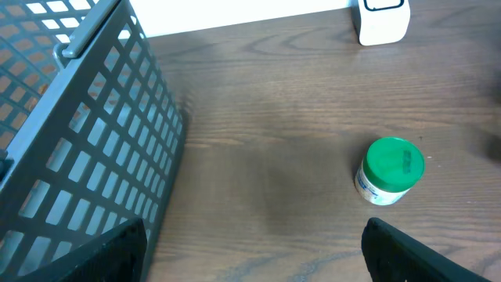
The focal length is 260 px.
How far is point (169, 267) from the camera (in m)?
0.367
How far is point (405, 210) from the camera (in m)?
0.355
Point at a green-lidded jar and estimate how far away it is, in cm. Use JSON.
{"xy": [390, 172], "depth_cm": 29.6}
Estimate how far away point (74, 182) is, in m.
0.216
